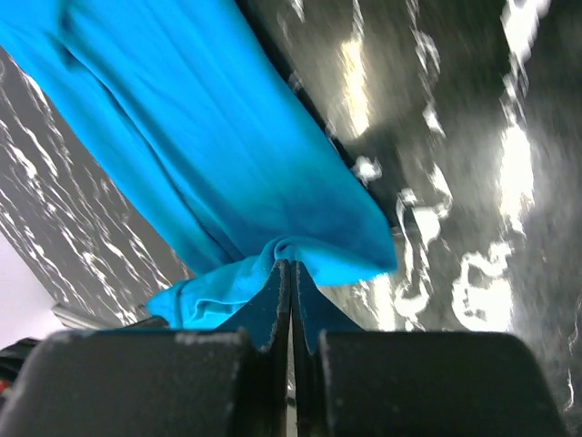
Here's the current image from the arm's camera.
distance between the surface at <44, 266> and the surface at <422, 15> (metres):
0.66
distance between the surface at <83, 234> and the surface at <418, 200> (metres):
0.41
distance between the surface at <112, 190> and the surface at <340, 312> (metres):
0.33
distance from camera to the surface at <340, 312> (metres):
0.09
